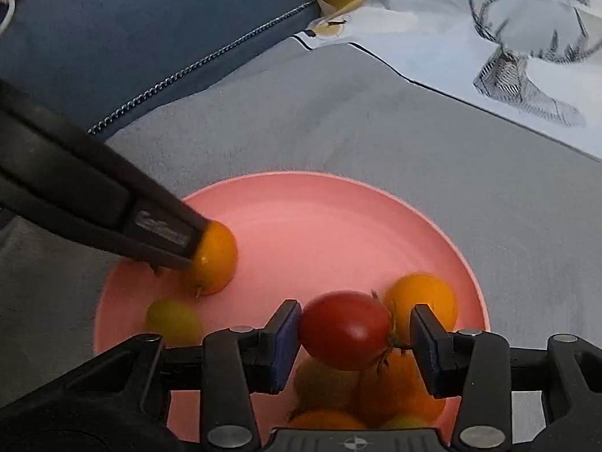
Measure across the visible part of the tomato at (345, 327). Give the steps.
Real span ≈ 2.6 cm
Edges: (337, 369), (352, 292)
Span in pixels = √((352 − 337)² + (369 − 292)²) = 78 px
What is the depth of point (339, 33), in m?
0.471
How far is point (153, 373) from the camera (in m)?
0.074
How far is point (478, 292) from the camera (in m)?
0.215
